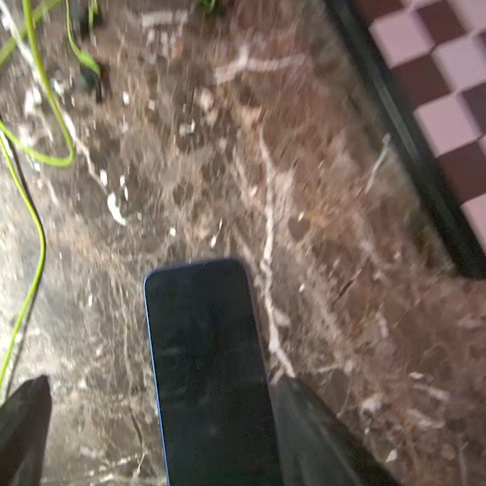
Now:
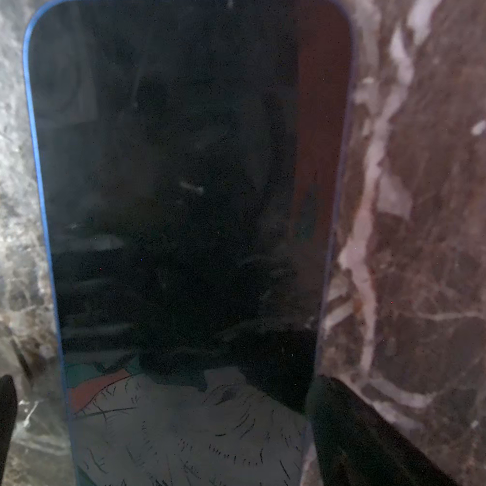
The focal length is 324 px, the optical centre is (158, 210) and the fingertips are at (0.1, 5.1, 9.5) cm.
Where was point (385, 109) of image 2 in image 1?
[266, 286]
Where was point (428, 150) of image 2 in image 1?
[287, 298]
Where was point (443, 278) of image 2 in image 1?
[315, 350]
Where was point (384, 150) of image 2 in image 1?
[271, 300]
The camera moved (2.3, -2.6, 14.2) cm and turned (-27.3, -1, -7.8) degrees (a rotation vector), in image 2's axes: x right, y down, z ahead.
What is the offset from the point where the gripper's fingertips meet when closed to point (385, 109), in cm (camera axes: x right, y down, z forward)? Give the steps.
Match in image 1: (266, 286)
Lens distortion: small
Corrected for the turn = (266, 286) rotated by (27.3, 1, 7.8) degrees = (271, 144)
Disparity in x = 271 - 385 = -114 px
Pixels from centre = 271 - 158 = 113 px
Depth = (focal length * move right - pixels from centre * move ahead) / disparity = (324 * 2.3 - 113 * 14.2) / (-114) = (745.2 - 1604.6) / (-114) = -859.4 / (-114) = 7.5 cm
Right of the camera = (x - centre x) * depth / focal length = (385 - 158) * 7.5 / 324 = 5.3 cm
Down from the camera = (y - centre y) * depth / focal length = (109 - 210) * 7.5 / 324 = -2.3 cm
Offset = (right, down, depth) - fingertips = (5.3, -2.3, 7.5) - (0.1, 5.1, 9.5) = (5.2, -7.4, -2.0) cm
If I closed now, would that point be between the fingertips? no
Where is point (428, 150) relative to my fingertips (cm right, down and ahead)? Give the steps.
Match in image 1: (287, 298)
Lens distortion: small
Corrected for the turn = (287, 298) rotated by (27.3, 1, 7.8) degrees = (288, 158)
Disparity in x = 288 - 428 = -140 px
Pixels from centre = 288 - 158 = 130 px
Depth = (focal length * move right - pixels from centre * move ahead) / disparity = (324 * 2.3 - 130 * 14.2) / (-140) = (745.2 - 1846) / (-140) = -1100.8 / (-140) = 7.9 cm
Right of the camera = (x - centre x) * depth / focal length = (428 - 158) * 7.9 / 324 = 6.6 cm
Down from the camera = (y - centre y) * depth / focal length = (150 - 210) * 7.9 / 324 = -1.5 cm
Offset = (right, down, depth) - fingertips = (6.6, -1.5, 7.9) - (0.1, 5.1, 9.5) = (6.5, -6.6, -1.6) cm
If I closed now, would that point be between the fingertips? no
